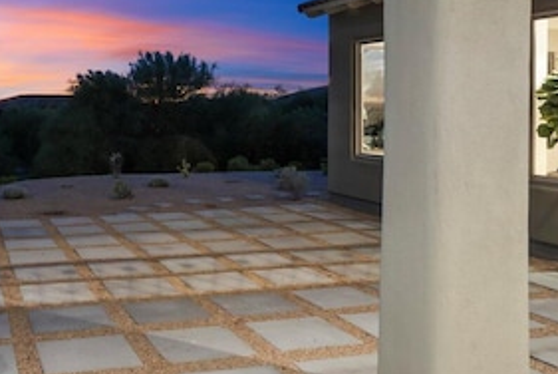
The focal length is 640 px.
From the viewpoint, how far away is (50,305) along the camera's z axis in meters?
4.65

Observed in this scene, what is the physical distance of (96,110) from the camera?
17503 millimetres

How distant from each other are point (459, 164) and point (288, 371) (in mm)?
1599

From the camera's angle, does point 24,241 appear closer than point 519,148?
No

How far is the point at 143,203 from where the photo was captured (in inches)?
386

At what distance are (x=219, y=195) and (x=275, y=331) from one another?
6612 millimetres

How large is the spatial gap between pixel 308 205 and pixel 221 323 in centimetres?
567

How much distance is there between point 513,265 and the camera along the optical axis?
3.11m

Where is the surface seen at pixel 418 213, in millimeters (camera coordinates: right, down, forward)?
(572, 103, 2993)

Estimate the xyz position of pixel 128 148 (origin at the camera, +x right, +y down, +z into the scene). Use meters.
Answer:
(-4.29, -1.07, 17.74)

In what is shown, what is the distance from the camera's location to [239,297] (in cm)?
517

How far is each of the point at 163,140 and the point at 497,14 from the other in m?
15.9

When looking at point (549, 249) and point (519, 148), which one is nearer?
point (519, 148)

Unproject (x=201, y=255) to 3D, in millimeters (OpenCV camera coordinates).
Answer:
(-798, 683, 6510)

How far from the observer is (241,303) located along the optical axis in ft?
16.4

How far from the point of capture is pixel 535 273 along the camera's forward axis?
6.49m

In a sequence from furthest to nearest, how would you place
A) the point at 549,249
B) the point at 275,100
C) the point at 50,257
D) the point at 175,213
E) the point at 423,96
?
the point at 275,100, the point at 175,213, the point at 549,249, the point at 50,257, the point at 423,96

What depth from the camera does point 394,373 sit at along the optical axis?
3.27 m

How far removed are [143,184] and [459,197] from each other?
989cm

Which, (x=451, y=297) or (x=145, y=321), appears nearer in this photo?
(x=451, y=297)

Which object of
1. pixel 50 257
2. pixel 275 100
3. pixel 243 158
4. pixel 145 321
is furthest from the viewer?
pixel 275 100

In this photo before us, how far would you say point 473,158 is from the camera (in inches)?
116

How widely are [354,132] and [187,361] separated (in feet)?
22.1
